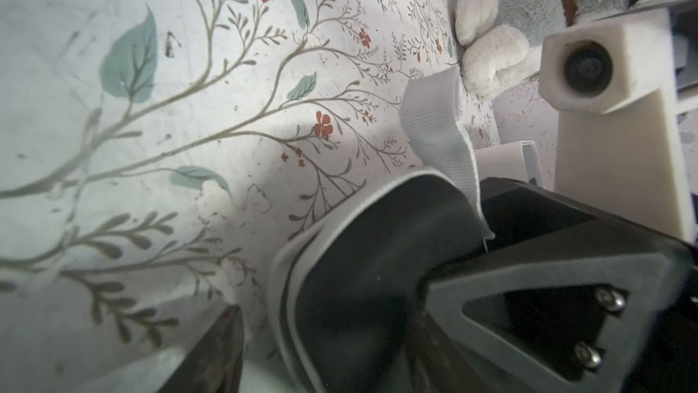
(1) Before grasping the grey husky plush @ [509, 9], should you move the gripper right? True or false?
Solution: true
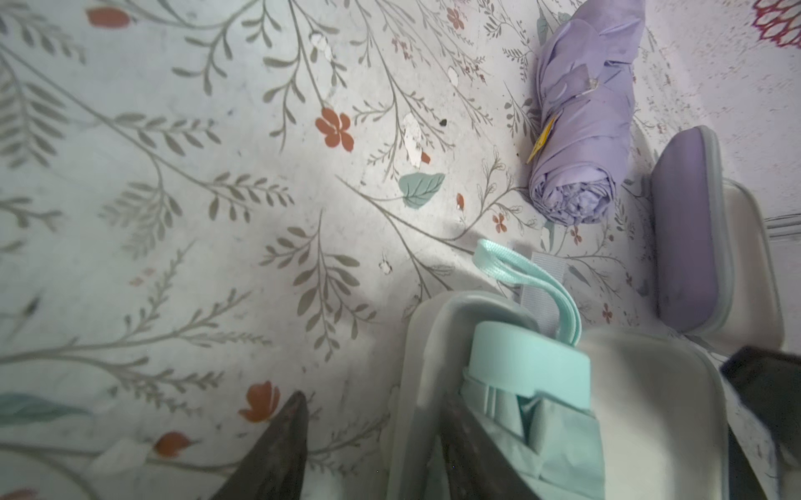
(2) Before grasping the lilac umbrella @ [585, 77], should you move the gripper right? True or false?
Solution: true
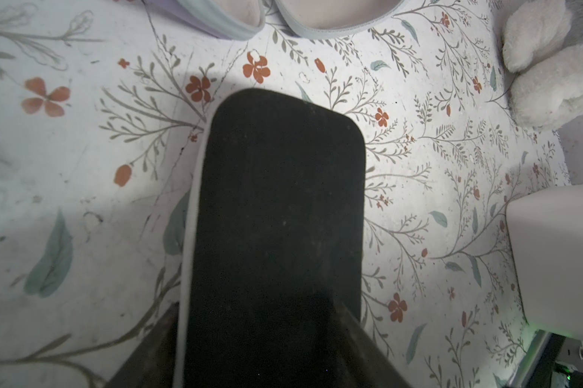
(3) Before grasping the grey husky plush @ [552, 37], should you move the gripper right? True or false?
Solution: true
